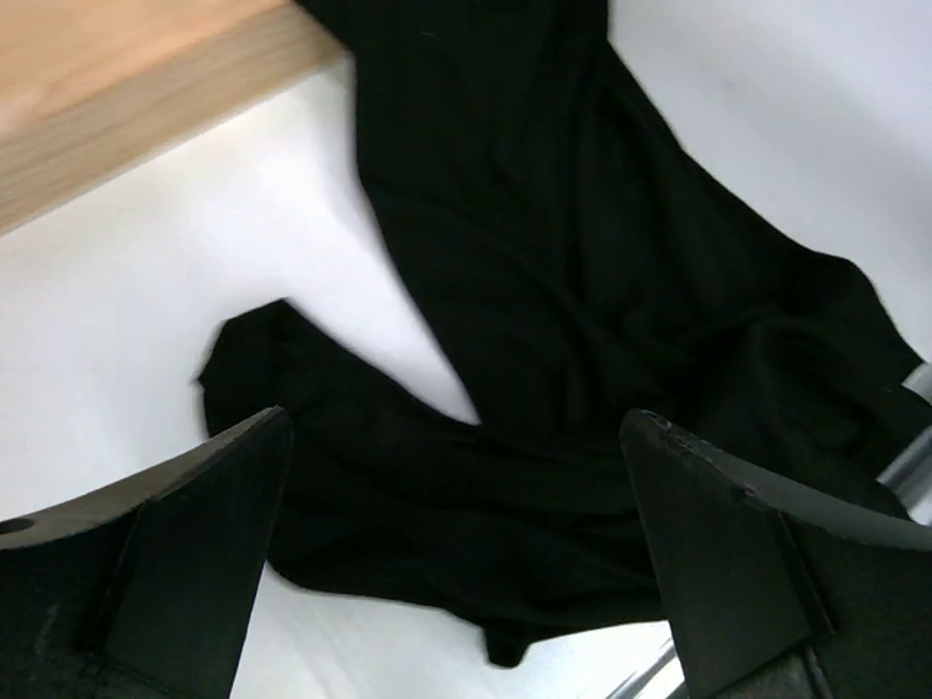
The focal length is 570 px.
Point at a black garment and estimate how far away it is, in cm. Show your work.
Position in the image: (590, 280)
Edge pixels: (495, 660), (647, 99)
Apparent size = √((647 - 495)² + (660 - 99)²) = 581 px
True size ≈ 28.7 cm
Distance from the camera = focal length · true size / apparent size = 570 · 28.7 / 581 = 28.2 cm
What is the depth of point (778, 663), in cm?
7.9
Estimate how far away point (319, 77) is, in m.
0.324
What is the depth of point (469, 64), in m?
0.286
